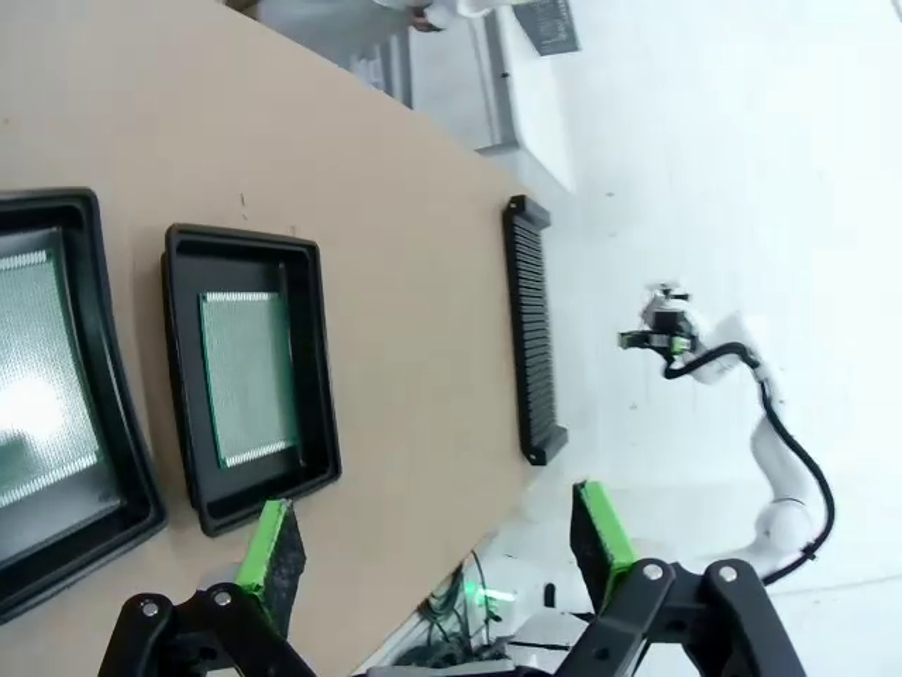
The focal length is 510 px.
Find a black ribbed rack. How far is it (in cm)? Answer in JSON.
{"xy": [543, 437], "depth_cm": 93.1}
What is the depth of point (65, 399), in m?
0.216
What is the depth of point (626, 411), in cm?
195.4
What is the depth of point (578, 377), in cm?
203.8
